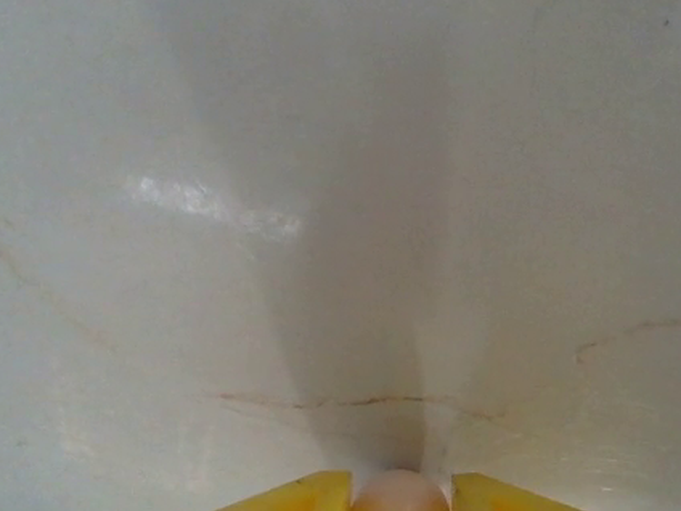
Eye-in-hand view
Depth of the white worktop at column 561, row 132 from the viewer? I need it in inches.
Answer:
2.5
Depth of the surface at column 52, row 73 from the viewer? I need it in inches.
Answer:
3.0
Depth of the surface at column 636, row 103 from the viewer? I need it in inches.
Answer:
2.4
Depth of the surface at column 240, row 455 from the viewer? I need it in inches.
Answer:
4.1
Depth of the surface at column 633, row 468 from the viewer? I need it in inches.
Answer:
3.4
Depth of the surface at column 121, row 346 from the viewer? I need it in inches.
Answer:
3.9
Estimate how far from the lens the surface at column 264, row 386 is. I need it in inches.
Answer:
3.7
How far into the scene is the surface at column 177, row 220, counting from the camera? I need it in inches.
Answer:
3.3
